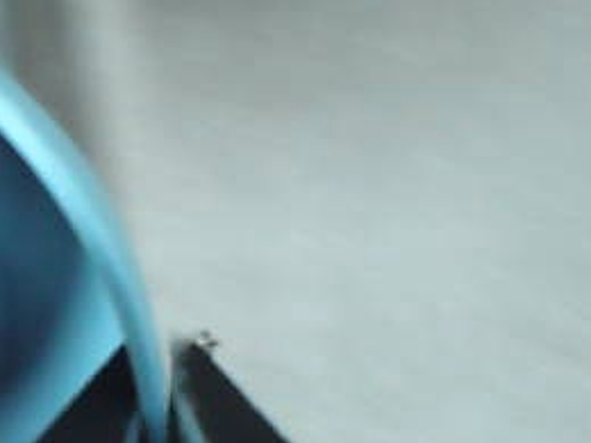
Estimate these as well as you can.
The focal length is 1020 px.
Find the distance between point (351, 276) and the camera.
29.2 cm.
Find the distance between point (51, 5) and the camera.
30.9 cm.
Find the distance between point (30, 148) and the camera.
10.1 cm.
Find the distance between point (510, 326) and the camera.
28.2 cm.
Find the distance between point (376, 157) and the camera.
28.8 cm.
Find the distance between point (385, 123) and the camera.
28.7 cm.
